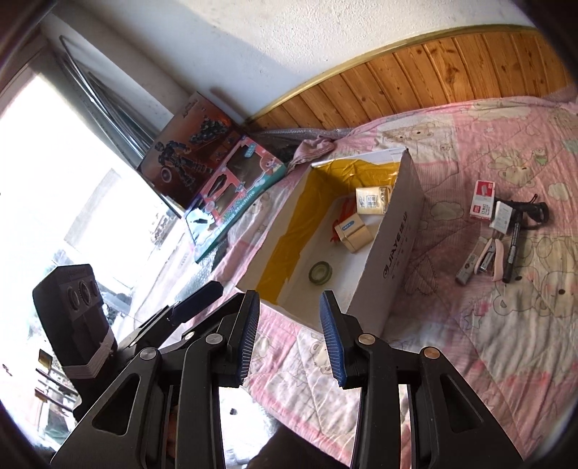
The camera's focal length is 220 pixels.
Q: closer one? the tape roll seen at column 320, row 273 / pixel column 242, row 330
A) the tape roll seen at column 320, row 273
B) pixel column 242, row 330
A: B) pixel column 242, row 330
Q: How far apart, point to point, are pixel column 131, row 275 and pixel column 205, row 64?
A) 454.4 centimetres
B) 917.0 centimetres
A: A) 454.4 centimetres
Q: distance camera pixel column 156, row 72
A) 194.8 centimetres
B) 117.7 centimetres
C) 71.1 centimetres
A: C) 71.1 centimetres
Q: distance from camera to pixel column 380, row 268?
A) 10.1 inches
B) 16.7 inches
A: A) 10.1 inches
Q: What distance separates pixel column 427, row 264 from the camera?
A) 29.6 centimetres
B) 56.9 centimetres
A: A) 29.6 centimetres
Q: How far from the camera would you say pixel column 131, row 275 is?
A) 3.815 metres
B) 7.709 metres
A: A) 3.815 metres
